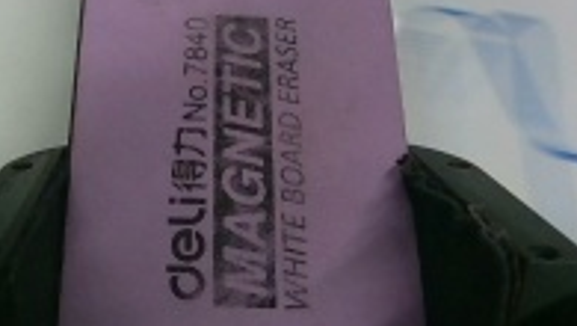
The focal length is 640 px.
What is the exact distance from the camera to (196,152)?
0.085m

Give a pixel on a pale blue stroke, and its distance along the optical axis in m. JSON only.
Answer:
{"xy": [572, 155], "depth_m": 0.136}

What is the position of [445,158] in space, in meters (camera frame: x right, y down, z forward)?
(0.021, -0.001, 0.093)

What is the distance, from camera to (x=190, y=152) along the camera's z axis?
0.278 ft

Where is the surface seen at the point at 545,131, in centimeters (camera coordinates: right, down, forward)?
(5.0, -0.6, 13.7)

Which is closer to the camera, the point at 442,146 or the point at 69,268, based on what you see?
the point at 69,268

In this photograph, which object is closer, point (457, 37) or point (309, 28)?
point (309, 28)

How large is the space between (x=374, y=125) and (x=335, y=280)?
2.3 centimetres

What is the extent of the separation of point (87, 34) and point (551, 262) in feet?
0.209

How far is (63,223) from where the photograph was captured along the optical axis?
78 mm

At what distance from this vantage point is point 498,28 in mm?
146

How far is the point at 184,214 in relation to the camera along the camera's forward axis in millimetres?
82

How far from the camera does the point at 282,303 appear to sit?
0.080 meters

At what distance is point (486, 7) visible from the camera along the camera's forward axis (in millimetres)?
147

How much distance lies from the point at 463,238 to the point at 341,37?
0.034 meters

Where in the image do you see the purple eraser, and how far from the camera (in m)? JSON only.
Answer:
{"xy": [241, 188], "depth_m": 0.084}

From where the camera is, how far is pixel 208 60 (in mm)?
90

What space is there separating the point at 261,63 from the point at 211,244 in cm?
2.7

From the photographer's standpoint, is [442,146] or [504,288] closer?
[504,288]
